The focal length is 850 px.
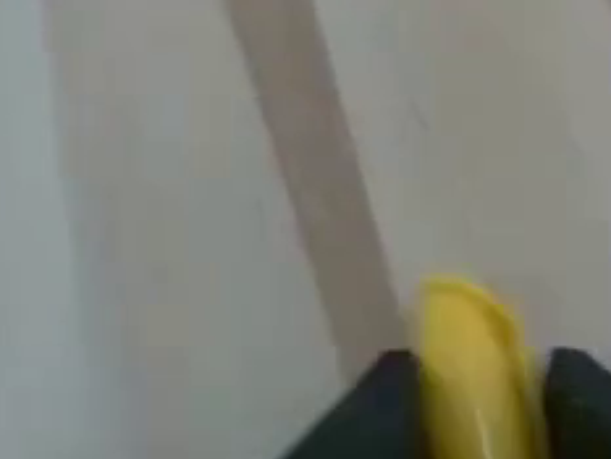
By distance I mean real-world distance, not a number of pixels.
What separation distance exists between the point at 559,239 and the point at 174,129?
0.048m

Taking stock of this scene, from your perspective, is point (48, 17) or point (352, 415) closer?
point (352, 415)

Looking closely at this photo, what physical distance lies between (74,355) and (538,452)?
0.173 feet

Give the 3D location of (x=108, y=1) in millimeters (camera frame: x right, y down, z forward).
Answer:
(-25, -30, 114)

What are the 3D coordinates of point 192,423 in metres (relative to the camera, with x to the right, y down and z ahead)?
(-0.012, 0.021, 0.094)

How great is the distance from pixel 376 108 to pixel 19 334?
4.9 centimetres

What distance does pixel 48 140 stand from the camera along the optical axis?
0.109m

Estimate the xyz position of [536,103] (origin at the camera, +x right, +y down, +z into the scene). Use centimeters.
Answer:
(2.8, -1.5, 10.0)

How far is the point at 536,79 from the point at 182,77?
0.044 meters

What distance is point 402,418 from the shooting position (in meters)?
0.084

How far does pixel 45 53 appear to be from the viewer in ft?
0.371

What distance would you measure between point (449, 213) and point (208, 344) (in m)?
0.031

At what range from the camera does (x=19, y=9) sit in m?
0.116

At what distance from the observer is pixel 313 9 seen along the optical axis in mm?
109

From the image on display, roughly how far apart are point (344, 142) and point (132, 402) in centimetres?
3.8

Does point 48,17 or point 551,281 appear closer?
point 551,281

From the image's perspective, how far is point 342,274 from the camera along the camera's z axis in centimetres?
9.7

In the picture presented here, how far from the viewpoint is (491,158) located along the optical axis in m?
0.099

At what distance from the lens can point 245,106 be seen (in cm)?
10.6

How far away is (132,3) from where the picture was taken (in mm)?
114
